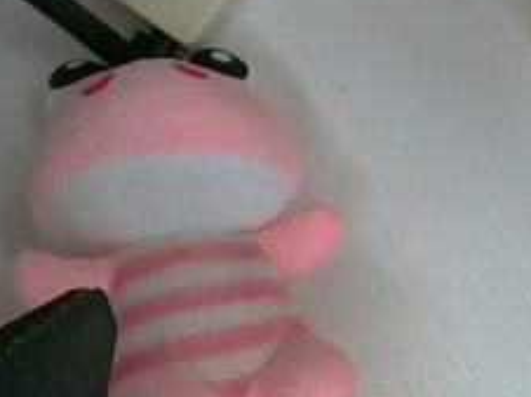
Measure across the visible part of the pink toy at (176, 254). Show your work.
Physical span ≈ 12.9 cm
Endpoints: (18, 267), (337, 242)
Span in the image = √((337 − 18)² + (267 − 242)²) = 320 px
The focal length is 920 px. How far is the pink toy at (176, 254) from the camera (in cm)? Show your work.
Depth = focal length × physical span / span in the image = 920 × 12.9 / 320 = 37.1 cm
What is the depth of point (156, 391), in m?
0.338
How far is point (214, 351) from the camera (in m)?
0.352
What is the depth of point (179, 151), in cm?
36.6
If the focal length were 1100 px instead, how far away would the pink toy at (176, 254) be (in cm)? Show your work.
Depth = focal length × physical span / span in the image = 1100 × 12.9 / 320 = 44.3 cm
